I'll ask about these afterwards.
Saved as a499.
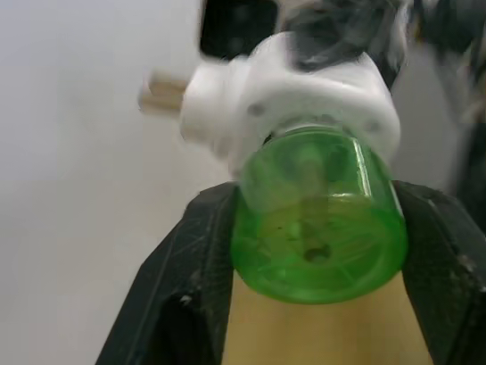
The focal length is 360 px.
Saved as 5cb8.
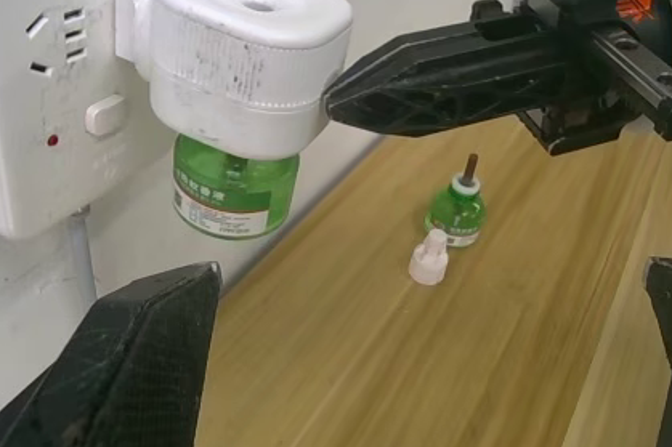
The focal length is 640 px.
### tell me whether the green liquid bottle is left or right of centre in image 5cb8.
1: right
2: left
2: left

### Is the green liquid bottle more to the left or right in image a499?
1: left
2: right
2: right

